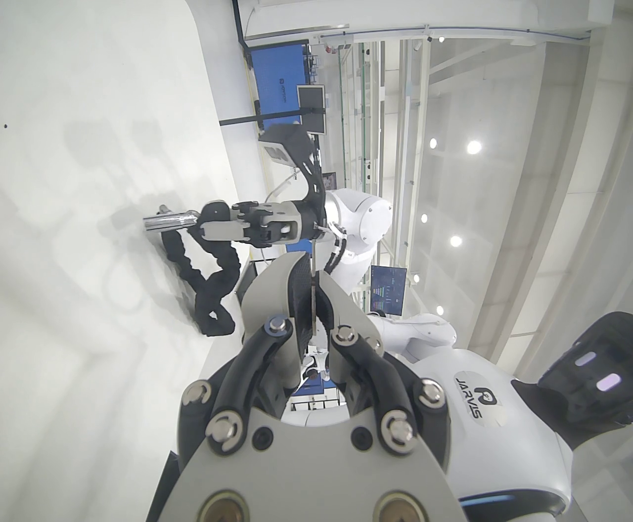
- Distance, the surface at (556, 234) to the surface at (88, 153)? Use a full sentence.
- In the real scene, the surface at (556, 234) and the surface at (88, 153) are separated by 4.45 meters, point to point.
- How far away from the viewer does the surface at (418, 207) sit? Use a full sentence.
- From where the picture was taken, the surface at (418, 207) is about 5.00 meters away.
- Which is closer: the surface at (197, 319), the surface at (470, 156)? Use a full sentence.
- Out of the surface at (197, 319) and the surface at (470, 156), closest to the camera is the surface at (197, 319).
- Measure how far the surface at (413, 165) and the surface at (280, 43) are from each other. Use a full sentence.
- The actual distance between the surface at (413, 165) and the surface at (280, 43) is close to 3.03 meters.
